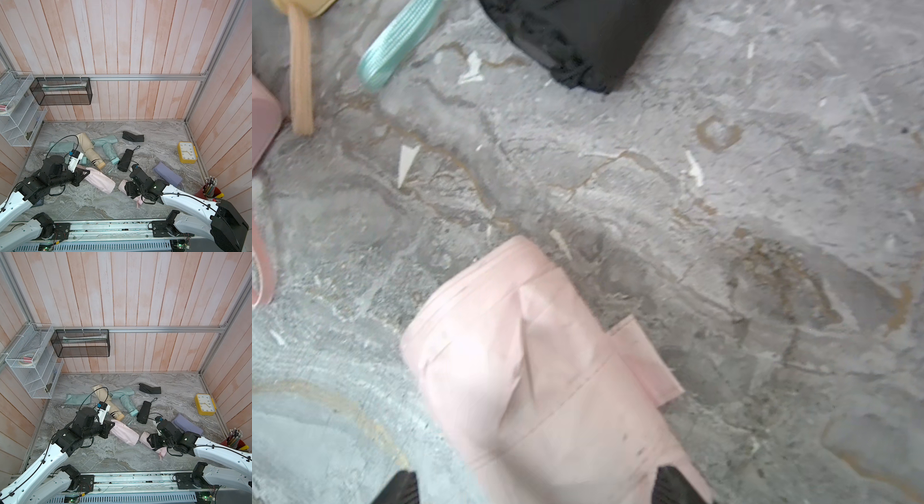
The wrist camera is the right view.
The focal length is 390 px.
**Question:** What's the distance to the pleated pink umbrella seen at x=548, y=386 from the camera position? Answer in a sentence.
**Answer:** Relative to the camera, the pleated pink umbrella seen at x=548, y=386 sits at a depth of 11.5 cm.

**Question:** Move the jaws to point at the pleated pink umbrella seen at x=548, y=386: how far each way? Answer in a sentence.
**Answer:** To point right at the pleated pink umbrella seen at x=548, y=386, I need to shift 0.1 cm to the right and 0.8 cm up.

